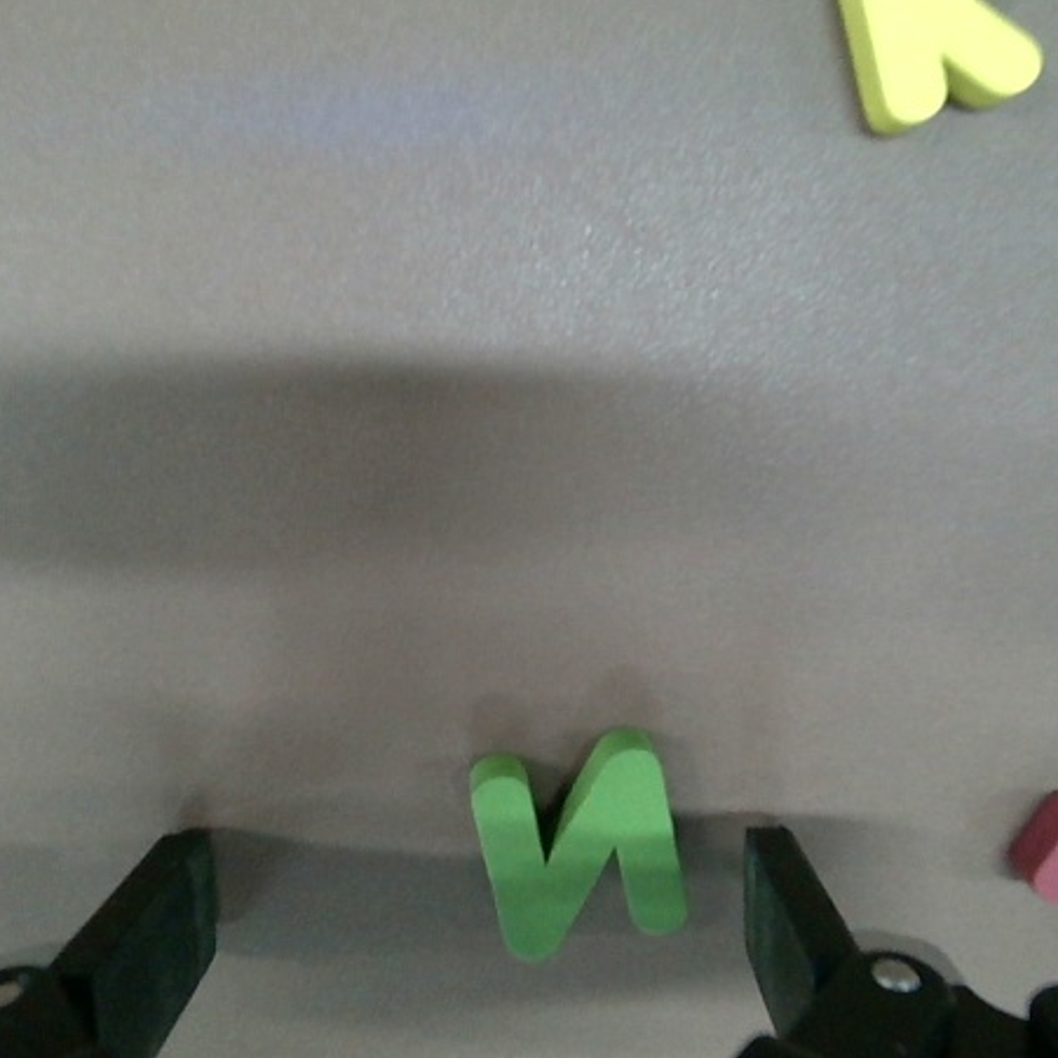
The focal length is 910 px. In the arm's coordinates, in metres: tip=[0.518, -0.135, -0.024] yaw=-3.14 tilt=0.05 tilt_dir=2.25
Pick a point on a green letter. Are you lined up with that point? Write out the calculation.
Green letter: at (575, 843)
Spot straight below the gripper: (479, 847)
Error right in the image ≈ 0.015 m
Error up in the image ≈ 0.014 m
Image right, in the arm's axes = (cos(yaw), sin(yaw)) = (cos(-3.14), sin(-3.14)) = (-1.000, -0.002)
Image up, in the arm's axes = (-sin(yaw), cos(yaw)) = (0.002, -1.000)
Move = error right × image right + error up × image up = 0.015 × (-1.000, -0.002) + 0.014 × (0.002, -1.000) = (-0.015, -0.014) m
New position = tip + move = (0.518, -0.135) + (-0.015, -0.014) = (0.503, -0.149) m
Length of the move = √((-0.015)² + (-0.014)²) = 0.021 m
Lined up (within 0.02 m)? 0.021 ≥ 0.02, so no
